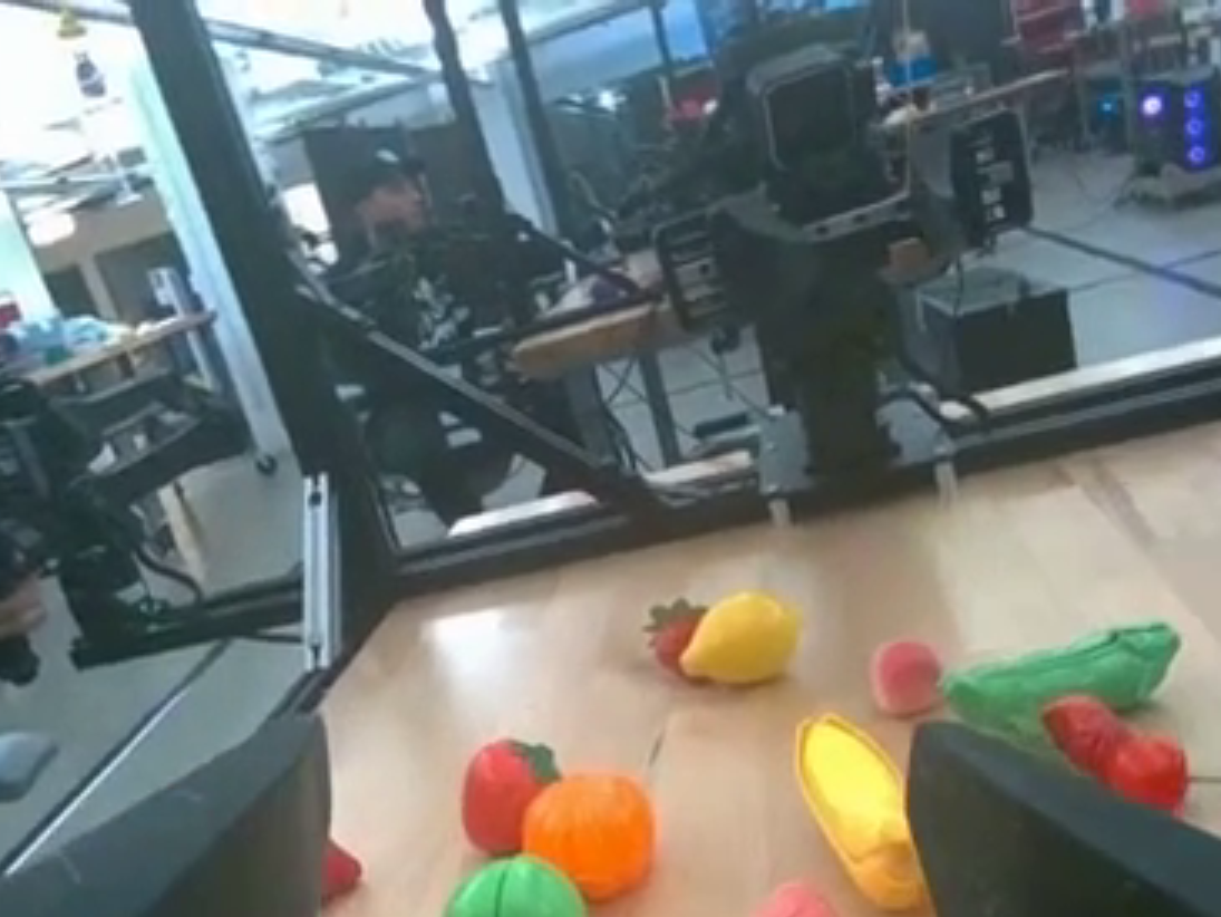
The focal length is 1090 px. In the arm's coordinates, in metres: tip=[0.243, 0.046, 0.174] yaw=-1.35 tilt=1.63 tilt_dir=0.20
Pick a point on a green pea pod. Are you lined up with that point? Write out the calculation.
Green pea pod: pixel (1112, 667)
Where the gripper would land if lowered straight down: below the image
Gap right in the image: about 0.174 m
Gap up in the image: about 0.291 m
Image right, in the arm's axes = (cos(yaw), sin(yaw)) = (cos(-1.35), sin(-1.35)) = (0.219, -0.976)
Image up, in the arm's axes = (-sin(yaw), cos(yaw)) = (0.976, 0.219)
Move = gap right * image right + gap up * image up = 0.174 * (0.219, -0.976) + 0.291 * (0.976, 0.219) = (0.322, -0.106) m
New position = tip + move = (0.243, 0.046) + (0.322, -0.106) = (0.565, -0.060) m
Length of the move = sqrt(0.322^2 + (-0.106)^2) = 0.339 m
Lined up (within 0.02 m)? 0.339 >= 0.02, so no
